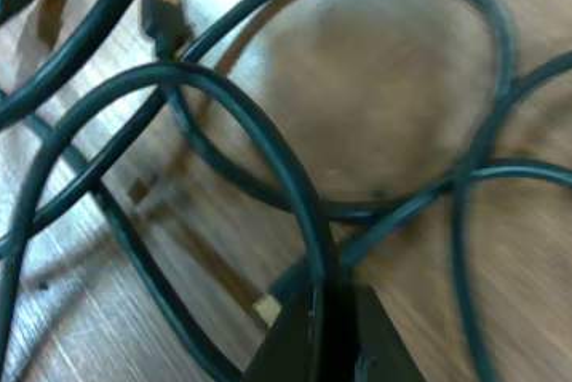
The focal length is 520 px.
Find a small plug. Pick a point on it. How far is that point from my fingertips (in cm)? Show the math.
Where the fingertips would meet: pixel (335, 309), depth ≈ 9.5 cm
Small plug: pixel (162, 10), depth ≈ 18.2 cm
Forward = object depth - fingertip depth = 18.2 - 9.5 = 8.7 cm
Right of the fingertips ≈ -6.1 cm
Down from the fingertips ≈ -7.3 cm
Total distance = sqrt(forward^2 + right^2 + down^2) = sqrt(8.7^2 + (-6.1)^2 + (-7.3)^2) = 12.9 cm
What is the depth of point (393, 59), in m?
0.176
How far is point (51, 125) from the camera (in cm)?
18.1
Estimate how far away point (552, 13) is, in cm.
17.6
